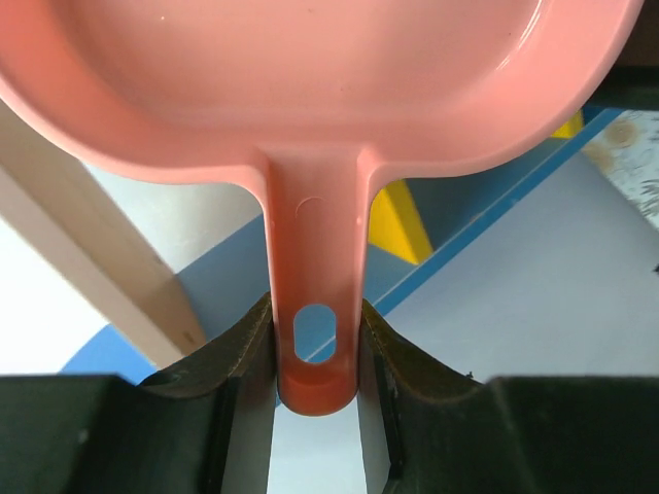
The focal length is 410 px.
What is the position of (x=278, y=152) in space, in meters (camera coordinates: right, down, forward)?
(-0.010, -0.023, 0.096)

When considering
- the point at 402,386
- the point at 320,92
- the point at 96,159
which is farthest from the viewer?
the point at 320,92

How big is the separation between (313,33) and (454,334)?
1.060 ft

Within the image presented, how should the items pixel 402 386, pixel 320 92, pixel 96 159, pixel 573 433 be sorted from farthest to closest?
pixel 320 92, pixel 96 159, pixel 402 386, pixel 573 433

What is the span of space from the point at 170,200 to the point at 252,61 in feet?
1.157

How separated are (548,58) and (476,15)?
0.021 metres

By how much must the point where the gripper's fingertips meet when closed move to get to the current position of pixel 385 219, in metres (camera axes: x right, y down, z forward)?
(0.035, -0.034, 0.064)

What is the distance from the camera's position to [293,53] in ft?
0.332

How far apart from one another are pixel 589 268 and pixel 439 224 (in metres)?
0.265

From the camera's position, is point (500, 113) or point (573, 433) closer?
point (573, 433)

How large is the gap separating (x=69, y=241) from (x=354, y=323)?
4.00 inches

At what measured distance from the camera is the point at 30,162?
0.475 feet

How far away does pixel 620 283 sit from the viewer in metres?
0.403

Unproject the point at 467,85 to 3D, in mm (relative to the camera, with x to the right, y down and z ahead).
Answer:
(40, -45, 109)

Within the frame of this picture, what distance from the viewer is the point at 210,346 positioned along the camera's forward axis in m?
0.091

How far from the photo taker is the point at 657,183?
1.202ft

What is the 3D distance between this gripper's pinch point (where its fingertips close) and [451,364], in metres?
0.257

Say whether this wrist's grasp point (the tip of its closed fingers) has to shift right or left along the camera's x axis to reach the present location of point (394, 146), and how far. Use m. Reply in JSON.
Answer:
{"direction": "right", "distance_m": 0.019}

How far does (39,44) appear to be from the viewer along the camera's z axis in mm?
87

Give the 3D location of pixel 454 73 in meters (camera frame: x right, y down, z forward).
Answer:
(0.036, -0.047, 0.107)

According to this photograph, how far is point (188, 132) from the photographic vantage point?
10.2 cm

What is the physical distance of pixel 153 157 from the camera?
0.091 meters

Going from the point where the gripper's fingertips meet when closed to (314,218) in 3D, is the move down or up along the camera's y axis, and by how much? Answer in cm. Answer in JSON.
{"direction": "up", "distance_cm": 2.6}

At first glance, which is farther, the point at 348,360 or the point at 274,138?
the point at 348,360

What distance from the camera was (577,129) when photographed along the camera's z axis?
0.804ft

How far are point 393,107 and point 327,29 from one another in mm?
26

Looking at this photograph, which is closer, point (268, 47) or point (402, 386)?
point (402, 386)
